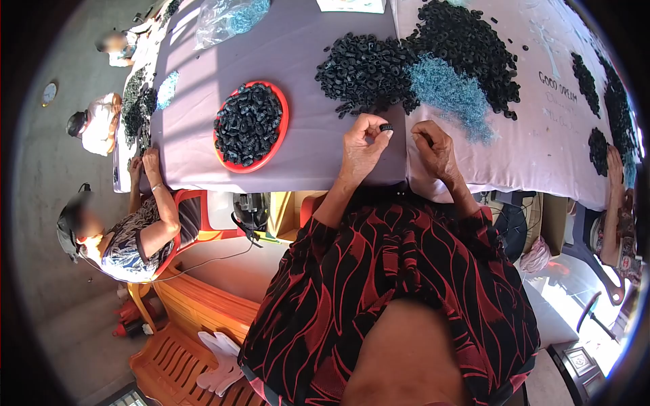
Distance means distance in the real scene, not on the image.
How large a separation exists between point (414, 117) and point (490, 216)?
281 mm

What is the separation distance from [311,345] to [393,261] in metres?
0.123

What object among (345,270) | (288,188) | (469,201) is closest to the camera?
(345,270)

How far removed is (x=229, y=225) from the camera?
1.557m

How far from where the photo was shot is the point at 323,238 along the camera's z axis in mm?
371

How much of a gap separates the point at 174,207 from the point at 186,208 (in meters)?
0.130

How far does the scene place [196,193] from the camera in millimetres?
774

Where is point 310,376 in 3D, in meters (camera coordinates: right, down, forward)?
(-0.019, 0.145, 0.138)

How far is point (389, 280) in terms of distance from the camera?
208 mm

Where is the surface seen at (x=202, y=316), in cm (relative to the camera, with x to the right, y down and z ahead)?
(-79.9, 65.0, 98.0)

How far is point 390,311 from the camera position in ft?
0.564

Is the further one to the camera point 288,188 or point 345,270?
point 288,188

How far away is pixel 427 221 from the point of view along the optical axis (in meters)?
0.316

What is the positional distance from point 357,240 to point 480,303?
0.180 meters

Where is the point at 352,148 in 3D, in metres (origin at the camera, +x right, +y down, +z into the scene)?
(0.031, -0.095, 0.308)

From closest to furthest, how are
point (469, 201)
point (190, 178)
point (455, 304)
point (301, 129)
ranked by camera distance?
point (455, 304), point (469, 201), point (301, 129), point (190, 178)

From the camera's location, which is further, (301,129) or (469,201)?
(301,129)

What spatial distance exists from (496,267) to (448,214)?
0.217 m

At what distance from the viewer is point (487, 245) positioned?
0.309 metres

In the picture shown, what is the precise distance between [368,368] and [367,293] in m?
0.082

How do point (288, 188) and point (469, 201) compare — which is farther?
point (288, 188)

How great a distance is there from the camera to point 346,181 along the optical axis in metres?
0.336

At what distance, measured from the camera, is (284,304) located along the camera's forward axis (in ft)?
0.759
